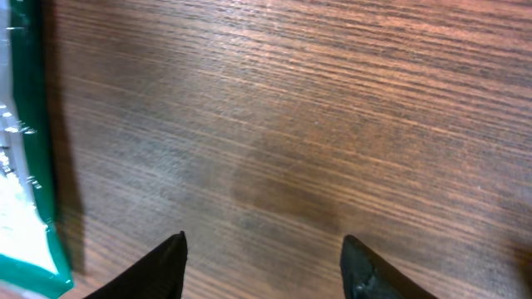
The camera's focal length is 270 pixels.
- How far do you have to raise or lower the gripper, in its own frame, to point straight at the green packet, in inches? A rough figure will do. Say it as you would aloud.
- Down by two inches
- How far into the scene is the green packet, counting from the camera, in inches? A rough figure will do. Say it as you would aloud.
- Six inches
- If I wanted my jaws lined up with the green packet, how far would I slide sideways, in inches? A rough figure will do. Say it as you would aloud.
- Left by five inches
